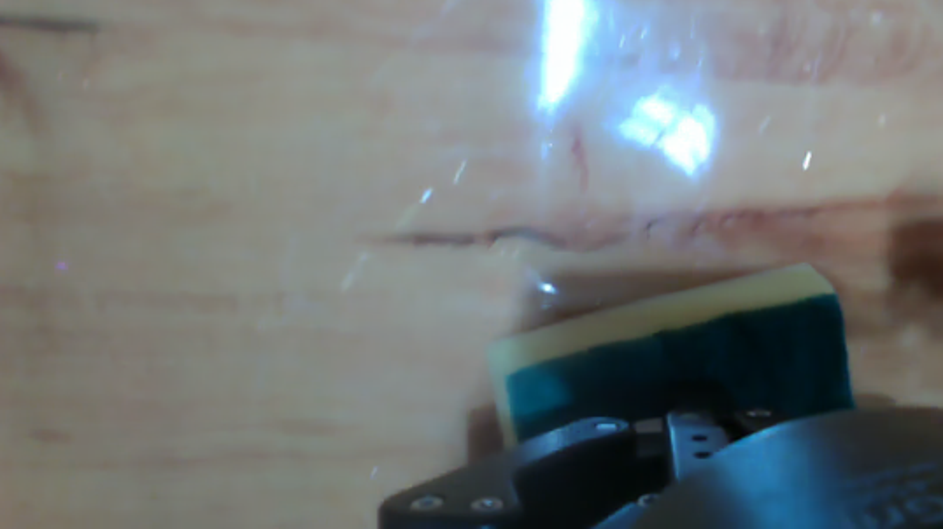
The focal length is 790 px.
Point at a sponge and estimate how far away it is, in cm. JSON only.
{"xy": [730, 344], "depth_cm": 20.3}
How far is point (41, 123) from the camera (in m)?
0.248
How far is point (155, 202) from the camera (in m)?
0.249
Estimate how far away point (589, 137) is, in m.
0.244
